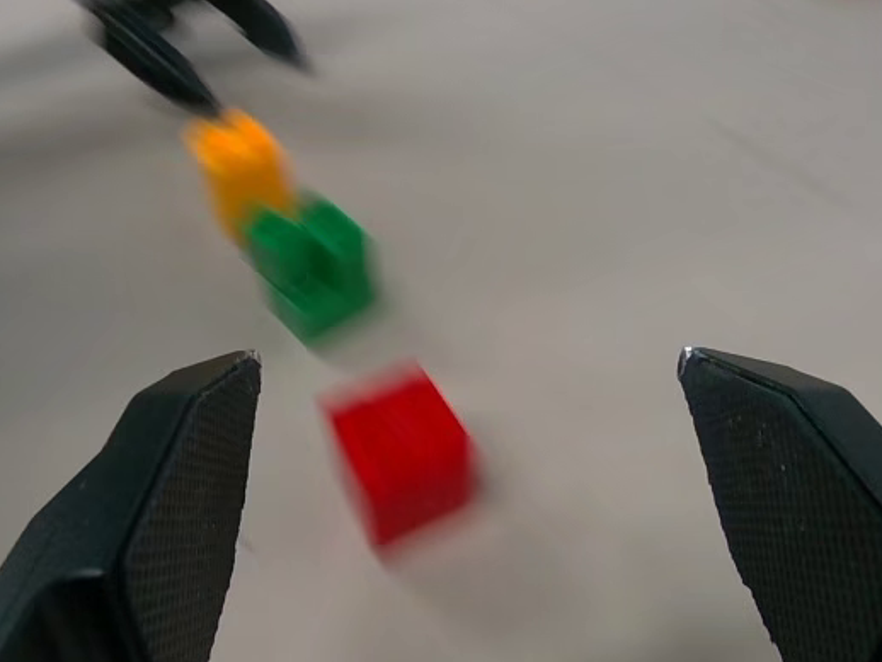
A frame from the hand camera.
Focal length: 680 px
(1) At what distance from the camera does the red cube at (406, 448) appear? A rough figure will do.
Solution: 16 cm, roughly.
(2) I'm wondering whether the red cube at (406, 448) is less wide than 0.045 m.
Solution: Yes.
